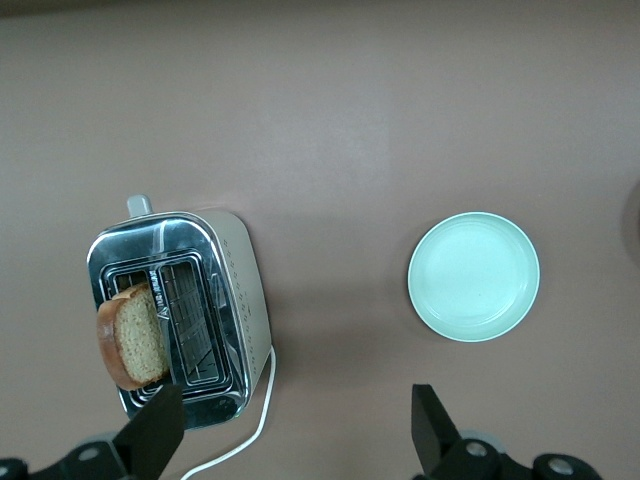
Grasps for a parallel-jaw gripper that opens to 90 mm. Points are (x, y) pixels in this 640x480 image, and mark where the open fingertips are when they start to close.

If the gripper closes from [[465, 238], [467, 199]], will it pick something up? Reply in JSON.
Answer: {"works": true}

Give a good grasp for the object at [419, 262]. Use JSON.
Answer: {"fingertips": [[475, 310], [479, 348]]}

